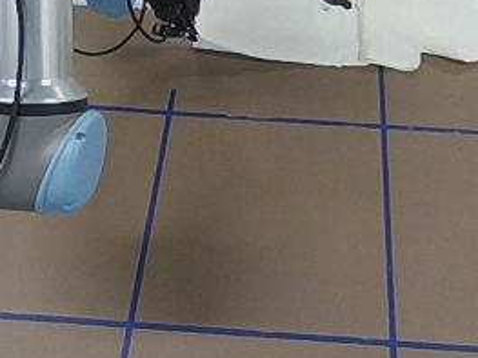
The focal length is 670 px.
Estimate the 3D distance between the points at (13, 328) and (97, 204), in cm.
23.7
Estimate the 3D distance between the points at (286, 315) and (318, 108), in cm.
40.8
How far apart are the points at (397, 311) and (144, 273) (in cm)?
40.2
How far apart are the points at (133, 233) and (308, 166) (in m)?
0.323
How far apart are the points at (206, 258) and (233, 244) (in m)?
0.052
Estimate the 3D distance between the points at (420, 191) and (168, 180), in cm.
43.8
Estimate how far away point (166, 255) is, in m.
1.090
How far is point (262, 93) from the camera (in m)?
1.283
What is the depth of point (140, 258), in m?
1.086
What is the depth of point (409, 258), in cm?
108.9
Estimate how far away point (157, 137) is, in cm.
122.3
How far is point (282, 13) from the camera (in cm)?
142.0
